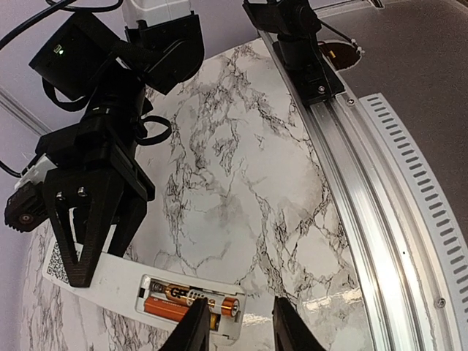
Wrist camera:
Suppose a gust pushed the aluminium rail @ (352, 146) rightward in the camera's view. Would that bring it nearer to the white remote control @ (110, 281) side to side?
no
If the arm adds an item to the left end of the row formed by the aluminium rail @ (352, 146) and the white remote control @ (110, 281), which one does it go next to, the white remote control @ (110, 281) or the aluminium rail @ (352, 146)?
the white remote control
Ranking the objects by how close they appear to the image's bottom edge, closest first, does the aluminium rail @ (352, 146) rank above the white remote control @ (110, 281)?
no
